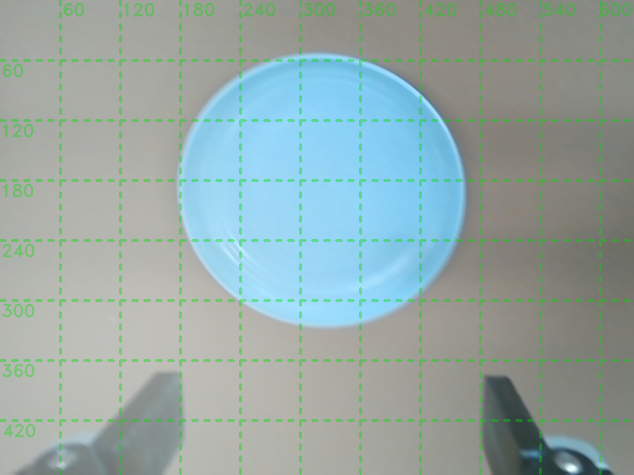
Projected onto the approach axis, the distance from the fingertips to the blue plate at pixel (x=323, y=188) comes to 22.0cm.
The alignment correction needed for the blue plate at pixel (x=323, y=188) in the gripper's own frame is 2.2cm left and 4.4cm up.
